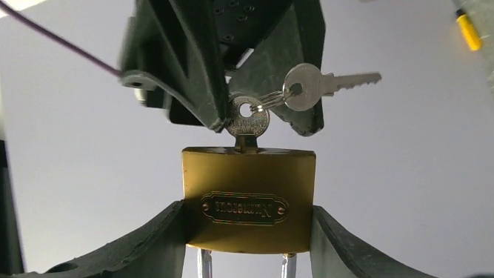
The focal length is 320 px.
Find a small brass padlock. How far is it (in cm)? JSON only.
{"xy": [247, 182], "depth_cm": 13.1}
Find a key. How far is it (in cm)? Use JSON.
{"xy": [310, 84], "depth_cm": 13.9}
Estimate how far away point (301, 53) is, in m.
0.167
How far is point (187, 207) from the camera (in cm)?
13.6
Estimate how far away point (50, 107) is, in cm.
88.2
